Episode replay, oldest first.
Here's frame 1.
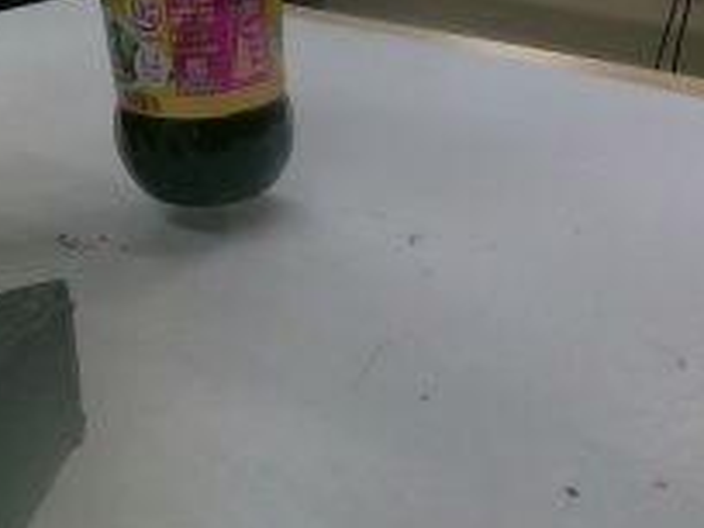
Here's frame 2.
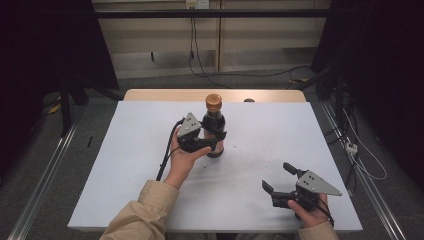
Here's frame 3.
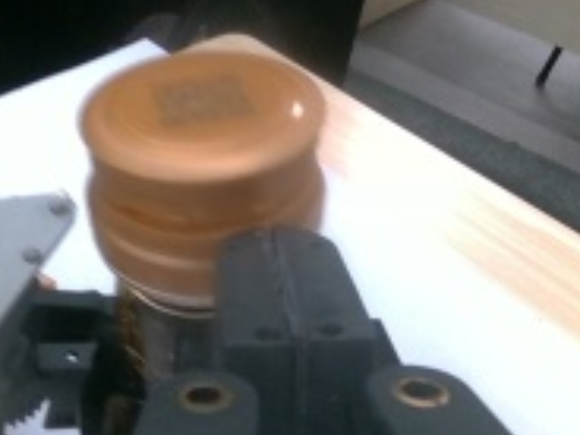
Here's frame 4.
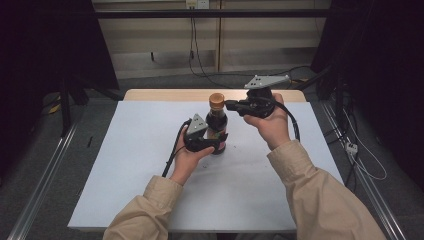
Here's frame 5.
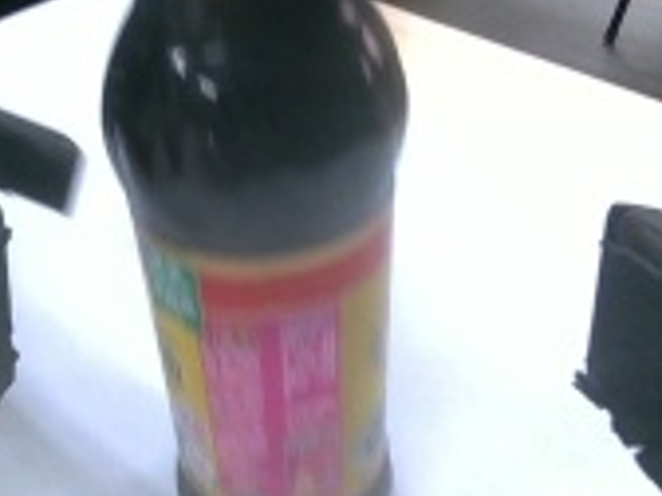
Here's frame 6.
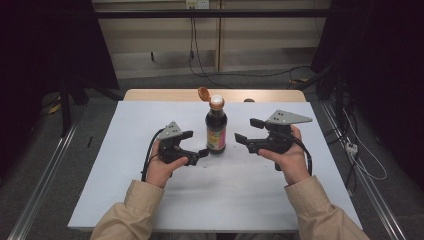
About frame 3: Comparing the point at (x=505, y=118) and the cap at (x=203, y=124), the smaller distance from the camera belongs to the cap at (x=203, y=124).
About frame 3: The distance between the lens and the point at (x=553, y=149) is 171.0 centimeters.
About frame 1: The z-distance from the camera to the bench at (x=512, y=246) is 27.8 centimeters.
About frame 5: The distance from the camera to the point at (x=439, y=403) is 31.3 centimeters.
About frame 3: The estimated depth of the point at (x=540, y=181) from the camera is 162.8 centimeters.
